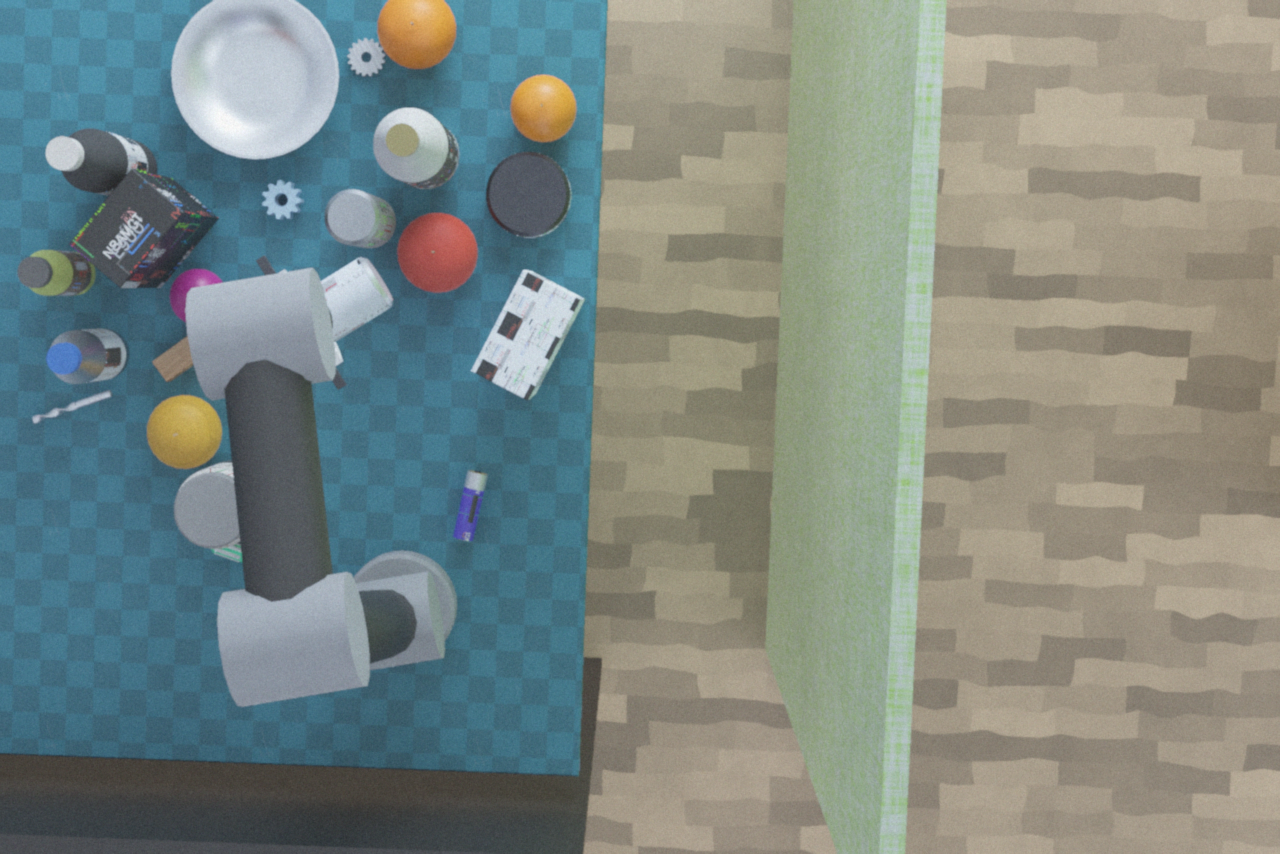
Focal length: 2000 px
depth gap the spot at pixel x=1269, y=641 vs the spot at pixel x=358, y=530 = 0.86 m
the spot at pixel x=337, y=521 ↔ the bottle @ x=98, y=159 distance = 0.44 m
depth at the box @ x=528, y=334 = 1.89 m
measured depth of the bottle @ x=98, y=159 = 1.86 m
the spot at pixel x=802, y=697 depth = 2.28 m
the spot at pixel x=33, y=429 distance from lens = 2.05 m
